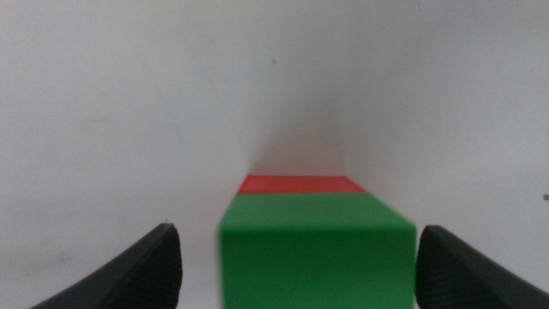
Input: Please report the distance between the lens and the surface at <142, 243>. No need to be exact. Tell me briefly.
Output: 0.10 m or so.
Input: is the surface at <152, 208> more distant from the lens than the green cube at <317, 257>
(Y/N)
Output: Y
Input: What is the direct line distance between the green cube at <317, 257> and the surface at <335, 152>? No need to be exact. Tell me briefly.
Output: roughly 0.09 m
Input: Give the 3D distance separating the surface at <152, 208> and the surface at <310, 276>. No need to be exact. Tell me briefly.
Output: Roughly 0.11 m.
Input: the depth at the surface at <310, 276>? No need to be exact. Answer in a sentence.
Output: The surface at <310, 276> sits about 0.11 m away.
